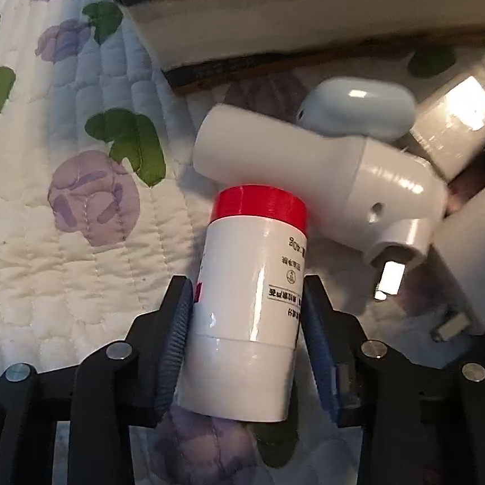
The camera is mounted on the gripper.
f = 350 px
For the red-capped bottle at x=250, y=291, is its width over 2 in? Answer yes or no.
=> No
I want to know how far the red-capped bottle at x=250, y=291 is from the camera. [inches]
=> ~4.0 in
